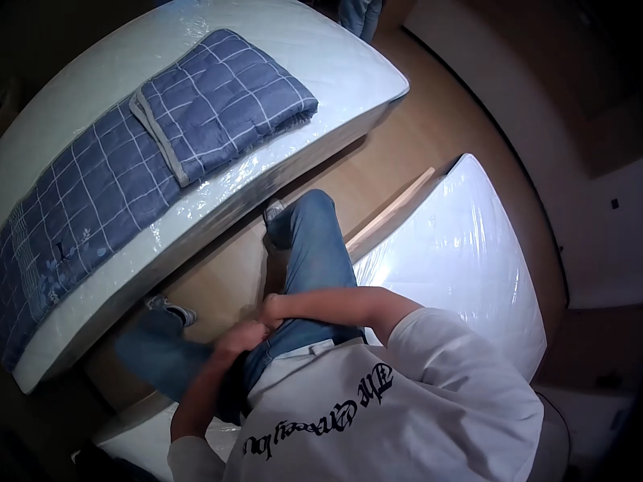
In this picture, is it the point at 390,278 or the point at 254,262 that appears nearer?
the point at 390,278

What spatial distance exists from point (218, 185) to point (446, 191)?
0.659 m

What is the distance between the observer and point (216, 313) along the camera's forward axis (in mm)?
888

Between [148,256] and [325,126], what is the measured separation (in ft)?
1.897

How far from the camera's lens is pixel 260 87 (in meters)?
0.485

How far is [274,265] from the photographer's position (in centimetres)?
100.8

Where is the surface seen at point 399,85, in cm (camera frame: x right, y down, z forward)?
(30.0, -56.2, 74.1)

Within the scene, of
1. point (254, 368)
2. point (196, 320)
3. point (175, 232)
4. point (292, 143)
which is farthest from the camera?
point (196, 320)

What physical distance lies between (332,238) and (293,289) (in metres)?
0.144

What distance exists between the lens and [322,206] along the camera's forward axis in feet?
1.907

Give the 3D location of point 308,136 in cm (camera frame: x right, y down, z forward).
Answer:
(-2.9, -28.2, 62.2)

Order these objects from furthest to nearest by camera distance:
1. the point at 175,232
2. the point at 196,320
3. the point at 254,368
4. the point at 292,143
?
the point at 196,320 → the point at 292,143 → the point at 175,232 → the point at 254,368

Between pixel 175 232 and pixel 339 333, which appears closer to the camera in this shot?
pixel 339 333

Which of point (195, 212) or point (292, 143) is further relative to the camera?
point (292, 143)

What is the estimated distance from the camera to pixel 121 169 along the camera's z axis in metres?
0.447

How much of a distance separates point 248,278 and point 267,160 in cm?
55.3

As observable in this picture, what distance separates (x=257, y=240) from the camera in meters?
1.002

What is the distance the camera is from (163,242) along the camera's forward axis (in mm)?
492

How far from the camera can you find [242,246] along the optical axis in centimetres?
98.3

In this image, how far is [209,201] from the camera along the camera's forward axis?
536 mm

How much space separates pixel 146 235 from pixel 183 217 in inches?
4.22

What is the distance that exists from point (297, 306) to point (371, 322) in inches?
5.92

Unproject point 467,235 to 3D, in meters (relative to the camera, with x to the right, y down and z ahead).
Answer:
(0.463, -0.017, 0.685)
